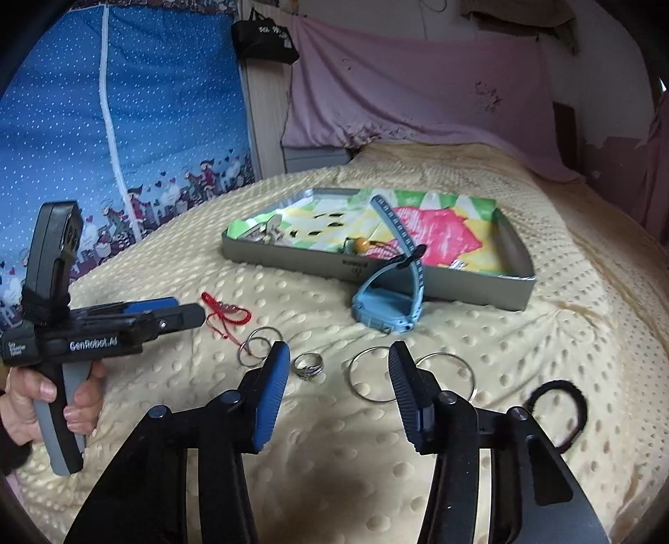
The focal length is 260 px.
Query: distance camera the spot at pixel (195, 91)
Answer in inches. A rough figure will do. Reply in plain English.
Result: Somewhere near 30 inches.
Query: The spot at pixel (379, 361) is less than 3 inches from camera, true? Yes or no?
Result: no
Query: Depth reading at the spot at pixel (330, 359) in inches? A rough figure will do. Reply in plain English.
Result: Roughly 7 inches.
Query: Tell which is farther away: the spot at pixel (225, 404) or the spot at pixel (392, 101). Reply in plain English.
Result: The spot at pixel (392, 101) is further.
